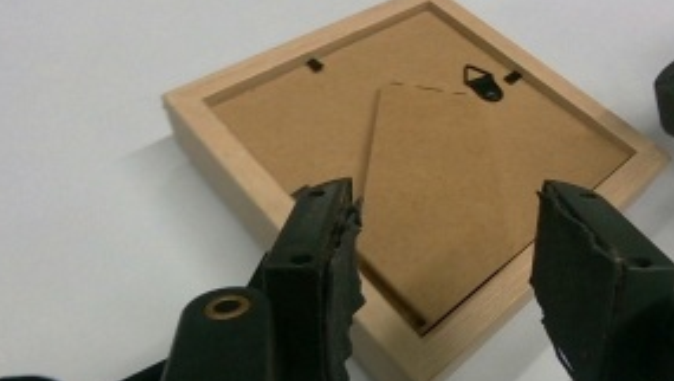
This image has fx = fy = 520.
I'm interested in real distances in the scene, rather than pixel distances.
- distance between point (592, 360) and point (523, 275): 0.063 m.
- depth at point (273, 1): 0.258 m.
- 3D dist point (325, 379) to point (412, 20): 0.165 m.
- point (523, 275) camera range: 0.135 m.
